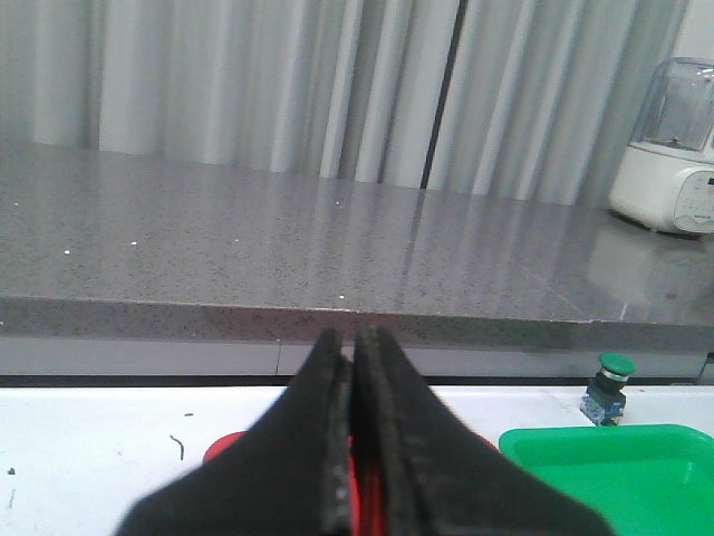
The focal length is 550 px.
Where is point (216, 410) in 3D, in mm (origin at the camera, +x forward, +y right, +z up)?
(543, -139, -165)

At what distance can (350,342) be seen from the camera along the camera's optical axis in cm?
59.4

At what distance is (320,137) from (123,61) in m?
0.417

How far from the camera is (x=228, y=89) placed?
3.636ft

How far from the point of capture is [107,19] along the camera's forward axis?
101.2 cm

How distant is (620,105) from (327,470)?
59.70 inches

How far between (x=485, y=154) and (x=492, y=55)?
22.4 cm

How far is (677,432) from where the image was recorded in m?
0.581

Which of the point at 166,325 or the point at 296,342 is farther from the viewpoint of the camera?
the point at 296,342

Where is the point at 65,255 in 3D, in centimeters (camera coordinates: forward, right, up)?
(59.8, -31.7, -1.3)

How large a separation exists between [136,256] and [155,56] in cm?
59.6

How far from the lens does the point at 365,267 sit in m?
0.719

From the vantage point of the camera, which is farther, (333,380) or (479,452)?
(333,380)

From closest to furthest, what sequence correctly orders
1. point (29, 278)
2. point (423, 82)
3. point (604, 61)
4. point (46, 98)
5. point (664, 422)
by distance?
point (29, 278)
point (664, 422)
point (46, 98)
point (423, 82)
point (604, 61)

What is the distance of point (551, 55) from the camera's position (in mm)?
1288

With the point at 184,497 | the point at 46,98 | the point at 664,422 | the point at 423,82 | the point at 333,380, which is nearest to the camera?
the point at 184,497

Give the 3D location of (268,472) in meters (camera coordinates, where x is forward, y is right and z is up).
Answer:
(0.065, -0.011, -0.027)

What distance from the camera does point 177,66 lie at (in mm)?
1090

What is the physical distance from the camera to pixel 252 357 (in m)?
0.583

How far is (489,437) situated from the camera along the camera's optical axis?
0.574 m

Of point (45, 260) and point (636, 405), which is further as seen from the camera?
point (636, 405)

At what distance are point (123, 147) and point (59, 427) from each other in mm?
731

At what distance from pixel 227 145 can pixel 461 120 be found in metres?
0.541
